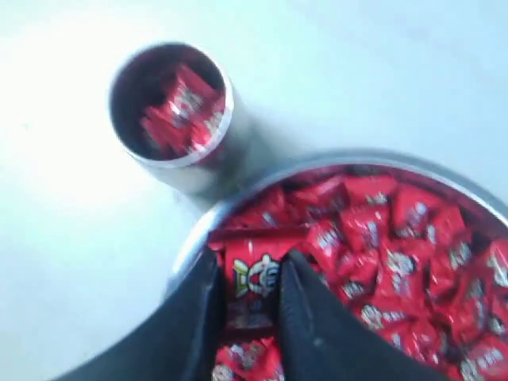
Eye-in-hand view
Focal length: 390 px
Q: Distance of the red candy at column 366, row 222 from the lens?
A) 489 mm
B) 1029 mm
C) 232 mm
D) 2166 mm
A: C)
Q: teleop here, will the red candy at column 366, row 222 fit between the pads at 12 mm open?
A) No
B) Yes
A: A)
